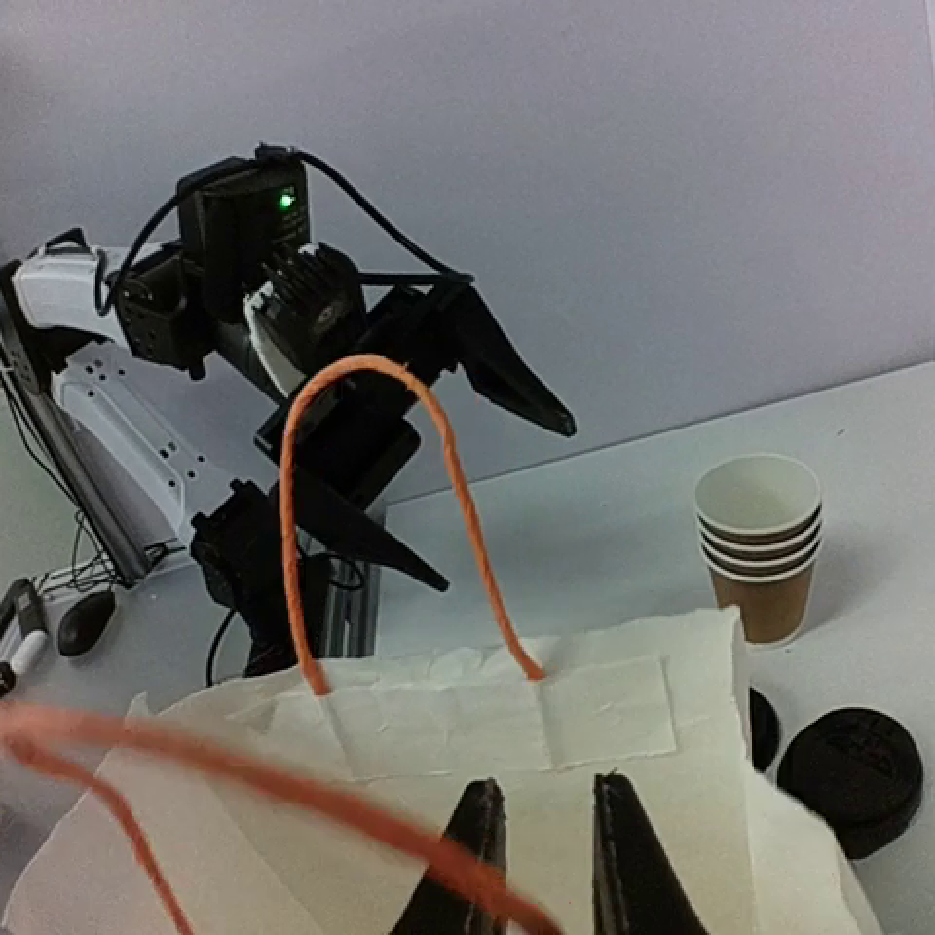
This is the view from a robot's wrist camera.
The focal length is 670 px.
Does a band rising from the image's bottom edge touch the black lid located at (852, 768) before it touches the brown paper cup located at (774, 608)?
yes
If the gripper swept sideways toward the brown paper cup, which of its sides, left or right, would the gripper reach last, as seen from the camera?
right
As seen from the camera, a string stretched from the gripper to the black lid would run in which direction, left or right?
right
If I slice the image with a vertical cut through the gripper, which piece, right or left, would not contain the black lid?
left
